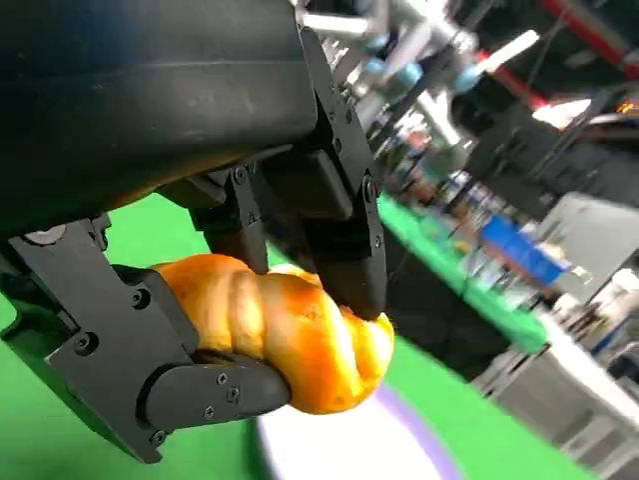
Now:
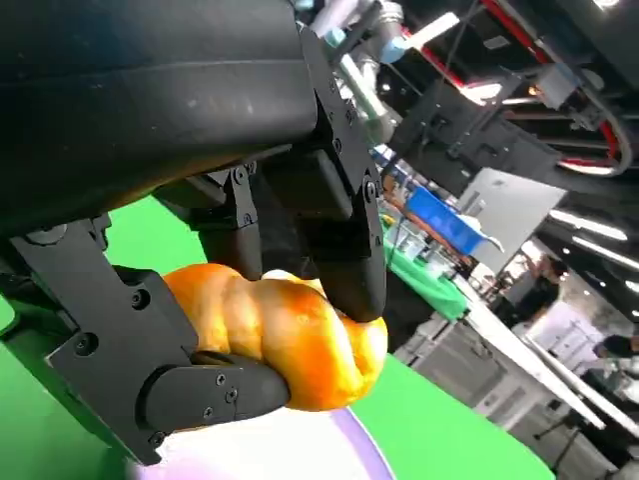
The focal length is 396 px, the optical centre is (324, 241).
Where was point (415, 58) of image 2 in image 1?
[491, 79]
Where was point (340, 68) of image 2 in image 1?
[417, 101]
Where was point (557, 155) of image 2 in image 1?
out of view
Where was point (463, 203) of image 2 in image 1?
[544, 230]
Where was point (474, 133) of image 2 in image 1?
[557, 155]
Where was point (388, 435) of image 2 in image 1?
[462, 461]
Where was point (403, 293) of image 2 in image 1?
[476, 323]
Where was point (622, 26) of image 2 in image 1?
out of view
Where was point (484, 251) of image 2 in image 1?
[568, 281]
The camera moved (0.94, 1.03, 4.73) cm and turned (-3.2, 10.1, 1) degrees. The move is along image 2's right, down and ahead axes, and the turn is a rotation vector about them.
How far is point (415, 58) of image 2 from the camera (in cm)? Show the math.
Match in image 1: (491, 79)
Lens distortion: small
With the camera's turn undone = (491, 79) rotated by (3.2, -10.1, -1) degrees = (414, 60)
Disparity in y = 60 - 58 = 2 px, too small to triangulate
Depth by eye ≈ 526.1 cm
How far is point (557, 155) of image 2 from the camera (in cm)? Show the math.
Match in image 1: out of view, so can't triangulate
Depth by eye ≈ 212.1 cm
